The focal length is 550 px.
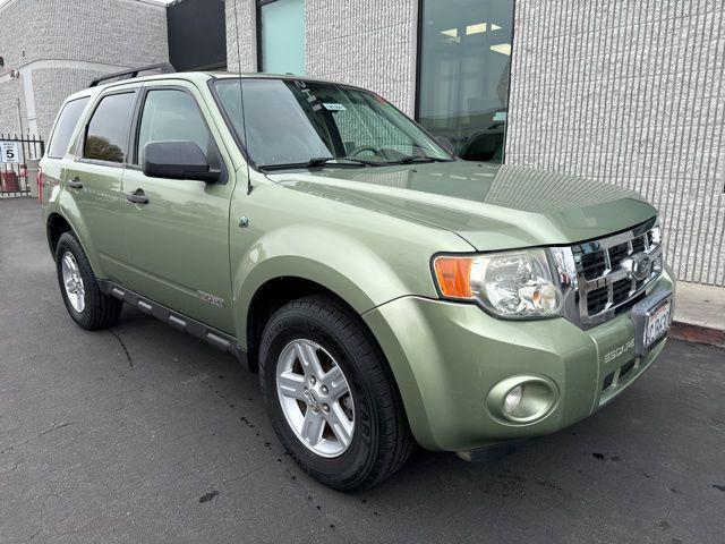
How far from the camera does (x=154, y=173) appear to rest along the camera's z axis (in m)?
2.65

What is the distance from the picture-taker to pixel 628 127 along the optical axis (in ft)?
19.2

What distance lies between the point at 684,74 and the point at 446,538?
5.31 meters

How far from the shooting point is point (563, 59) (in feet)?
20.3

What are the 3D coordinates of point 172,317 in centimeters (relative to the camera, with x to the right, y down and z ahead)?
(-114, 28, 330)

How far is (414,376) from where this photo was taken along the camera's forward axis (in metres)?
1.92

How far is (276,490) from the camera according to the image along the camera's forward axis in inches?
95.3

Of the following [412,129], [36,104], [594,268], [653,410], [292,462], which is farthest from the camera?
[36,104]

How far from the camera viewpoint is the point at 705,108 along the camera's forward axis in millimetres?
5379

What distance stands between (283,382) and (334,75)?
24.2 feet

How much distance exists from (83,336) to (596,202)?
3911 mm

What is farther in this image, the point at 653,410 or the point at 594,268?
the point at 653,410

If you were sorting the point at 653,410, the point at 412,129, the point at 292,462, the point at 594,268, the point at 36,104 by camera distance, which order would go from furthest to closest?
1. the point at 36,104
2. the point at 412,129
3. the point at 653,410
4. the point at 292,462
5. the point at 594,268

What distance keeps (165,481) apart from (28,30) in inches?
860

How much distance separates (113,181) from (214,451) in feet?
6.34

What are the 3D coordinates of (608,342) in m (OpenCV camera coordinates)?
(0.89, 0.26, 1.99)

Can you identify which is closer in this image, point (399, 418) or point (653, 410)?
point (399, 418)

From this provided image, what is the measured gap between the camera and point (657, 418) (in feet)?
10.0

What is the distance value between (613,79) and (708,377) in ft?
11.8

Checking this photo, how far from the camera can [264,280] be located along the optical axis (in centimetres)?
246

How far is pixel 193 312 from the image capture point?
10.2 feet

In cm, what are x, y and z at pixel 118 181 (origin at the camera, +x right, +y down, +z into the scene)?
(-157, -58, 354)

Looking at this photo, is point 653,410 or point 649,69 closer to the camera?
point 653,410
